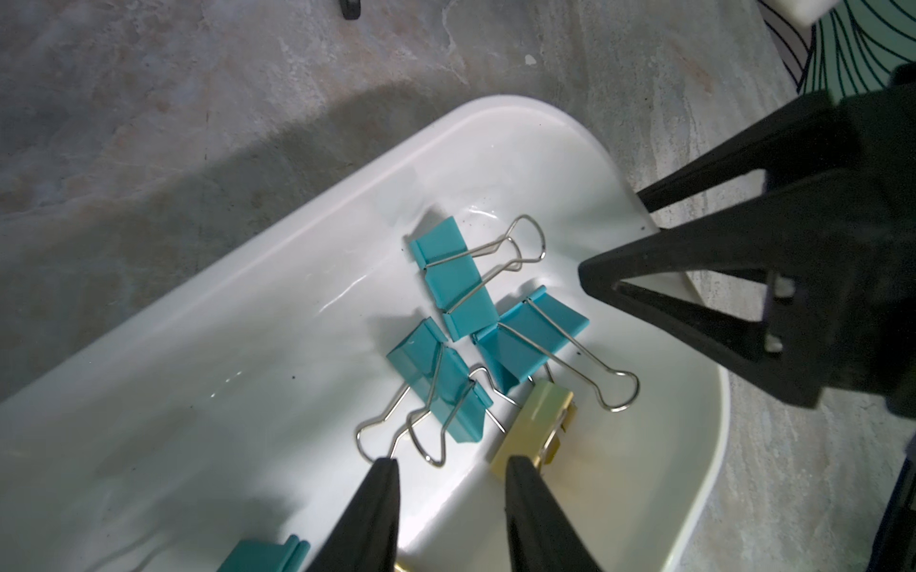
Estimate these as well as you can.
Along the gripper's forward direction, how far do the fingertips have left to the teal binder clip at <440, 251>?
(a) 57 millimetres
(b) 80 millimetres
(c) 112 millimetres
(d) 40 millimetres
b
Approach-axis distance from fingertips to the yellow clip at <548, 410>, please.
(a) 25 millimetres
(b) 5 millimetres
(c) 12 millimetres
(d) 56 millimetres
d
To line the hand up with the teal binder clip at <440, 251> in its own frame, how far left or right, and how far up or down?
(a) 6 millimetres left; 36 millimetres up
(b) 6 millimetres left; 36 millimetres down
a
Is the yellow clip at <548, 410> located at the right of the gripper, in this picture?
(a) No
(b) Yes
b
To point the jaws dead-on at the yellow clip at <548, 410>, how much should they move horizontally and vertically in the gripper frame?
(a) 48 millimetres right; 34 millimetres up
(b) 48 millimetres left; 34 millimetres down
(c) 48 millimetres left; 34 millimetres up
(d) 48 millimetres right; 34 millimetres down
d
